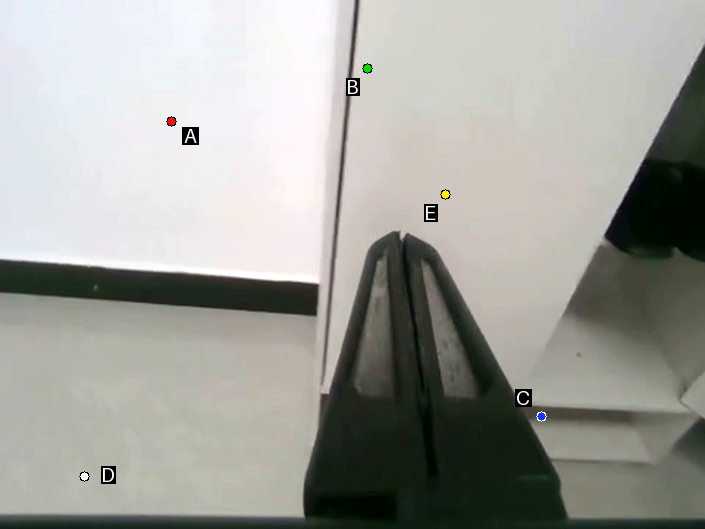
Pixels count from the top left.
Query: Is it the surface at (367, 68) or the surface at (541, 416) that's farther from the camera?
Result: The surface at (541, 416) is deeper.
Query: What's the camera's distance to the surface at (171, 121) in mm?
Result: Approximately 539 mm.
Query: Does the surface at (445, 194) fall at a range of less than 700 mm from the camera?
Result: Yes
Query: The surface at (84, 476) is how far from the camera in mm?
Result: Looks like 514 mm.
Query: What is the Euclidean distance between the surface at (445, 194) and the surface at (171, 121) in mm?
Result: Around 357 mm.
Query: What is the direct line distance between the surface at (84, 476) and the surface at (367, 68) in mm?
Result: 512 mm or so.
